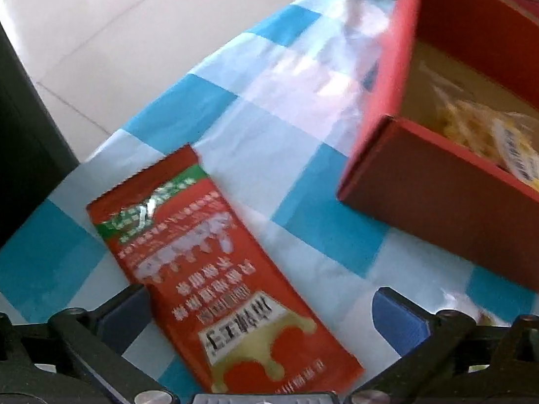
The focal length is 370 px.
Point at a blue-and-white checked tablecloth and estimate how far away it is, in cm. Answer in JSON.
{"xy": [289, 119], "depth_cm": 20.4}
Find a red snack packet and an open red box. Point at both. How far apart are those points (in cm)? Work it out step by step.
Red snack packet: pixel (215, 268), depth ≈ 15.6 cm
Open red box: pixel (486, 219), depth ≈ 14.4 cm
Difference across the image ≈ 12.2 cm
Depth difference = 15.6 − 14.4 = 1.2 cm
Distance = √(difference across the image² + depth difference²) = √(12.2² + 1.2²) = 12.3 cm
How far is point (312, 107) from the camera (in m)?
0.210
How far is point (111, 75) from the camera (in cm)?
55.1
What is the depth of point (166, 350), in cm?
14.9
